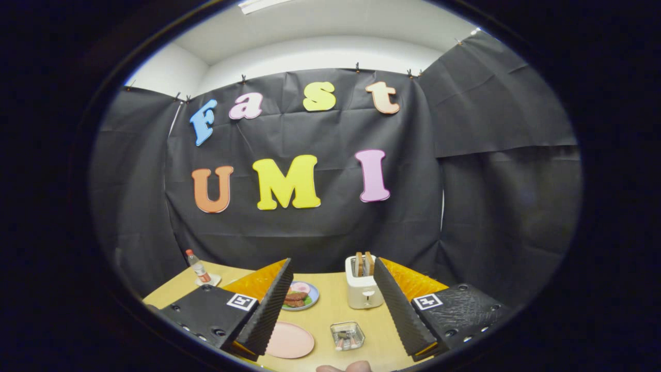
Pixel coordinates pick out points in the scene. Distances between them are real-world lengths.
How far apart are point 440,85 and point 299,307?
4.596 feet

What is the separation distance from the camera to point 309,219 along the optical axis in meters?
0.830

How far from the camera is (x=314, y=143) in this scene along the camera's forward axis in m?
0.837

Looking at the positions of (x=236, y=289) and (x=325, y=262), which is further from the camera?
(x=325, y=262)

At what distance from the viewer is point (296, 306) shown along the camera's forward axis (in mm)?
421

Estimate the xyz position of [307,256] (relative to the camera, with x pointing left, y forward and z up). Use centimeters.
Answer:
(15.3, 82.0, -41.2)

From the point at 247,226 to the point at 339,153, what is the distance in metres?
0.672

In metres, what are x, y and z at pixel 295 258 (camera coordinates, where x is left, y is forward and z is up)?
(0.216, 0.815, -0.433)

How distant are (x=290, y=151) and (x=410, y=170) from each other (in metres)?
0.650

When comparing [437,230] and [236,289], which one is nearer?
[236,289]

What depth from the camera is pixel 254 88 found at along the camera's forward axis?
31.39 inches

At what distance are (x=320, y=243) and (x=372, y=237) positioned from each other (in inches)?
11.15

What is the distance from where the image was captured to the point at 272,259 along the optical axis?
80.4 cm

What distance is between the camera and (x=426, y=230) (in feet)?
2.672

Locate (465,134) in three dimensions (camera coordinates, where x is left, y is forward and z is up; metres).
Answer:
(-0.635, 0.577, 0.305)

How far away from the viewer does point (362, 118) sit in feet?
2.753

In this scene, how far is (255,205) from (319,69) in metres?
1.065

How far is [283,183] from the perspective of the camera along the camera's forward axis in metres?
0.830

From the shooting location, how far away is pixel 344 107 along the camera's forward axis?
84.3 centimetres

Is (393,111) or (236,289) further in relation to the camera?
(393,111)

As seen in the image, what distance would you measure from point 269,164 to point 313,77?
0.702 m
